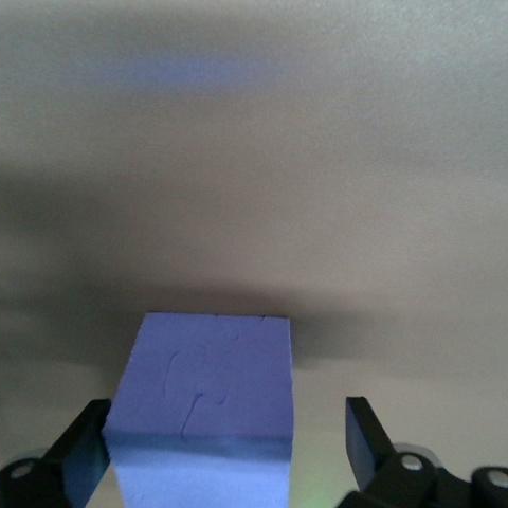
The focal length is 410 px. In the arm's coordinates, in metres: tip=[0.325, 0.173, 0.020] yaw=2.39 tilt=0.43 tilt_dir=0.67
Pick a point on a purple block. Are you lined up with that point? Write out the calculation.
Purple block: at (197, 431)
Going straight down, the gripper lands at: (230, 404)
Gap right in the image ≈ -0.006 m
Gap up in the image ≈ 0.024 m, after correcting for the viewing angle (in raw pixels, the point is below the landing spot)
Image right, in the arm's axes = (cos(yaw), sin(yaw)) = (cos(2.39), sin(2.39)) = (-0.731, 0.683)
Image up, in the arm's axes = (-sin(yaw), cos(yaw)) = (-0.683, -0.731)
Move = gap right × image right + gap up × image up = -0.006 × (-0.731, 0.683) + 0.024 × (-0.683, -0.731) = (-0.012, -0.022) m
New position = tip + move = (0.325, 0.173) + (-0.012, -0.022) = (0.313, 0.151) m
Distance to move = √((-0.012)² + (-0.022)²) = 0.025 m
Lined up (within 0.02 m)? 0.025 ≥ 0.02, so no
